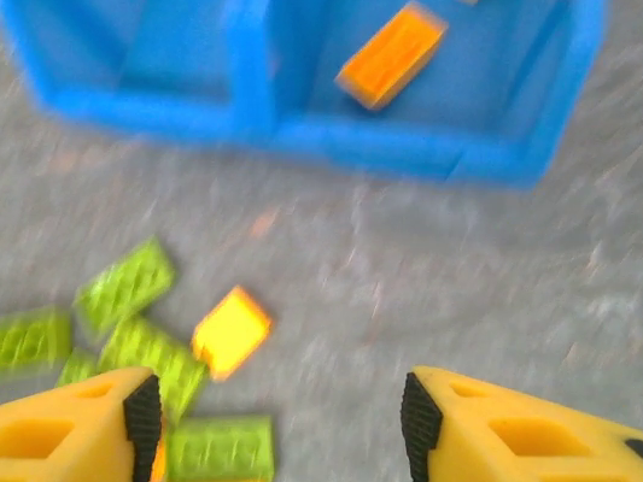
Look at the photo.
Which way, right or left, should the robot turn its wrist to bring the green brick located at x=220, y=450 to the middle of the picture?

Left

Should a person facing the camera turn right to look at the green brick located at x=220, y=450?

Yes

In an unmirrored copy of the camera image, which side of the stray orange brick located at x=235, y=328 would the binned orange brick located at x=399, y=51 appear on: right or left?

Right

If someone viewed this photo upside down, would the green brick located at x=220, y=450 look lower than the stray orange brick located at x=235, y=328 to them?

No

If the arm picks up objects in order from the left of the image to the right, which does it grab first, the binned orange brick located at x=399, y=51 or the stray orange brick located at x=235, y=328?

The stray orange brick

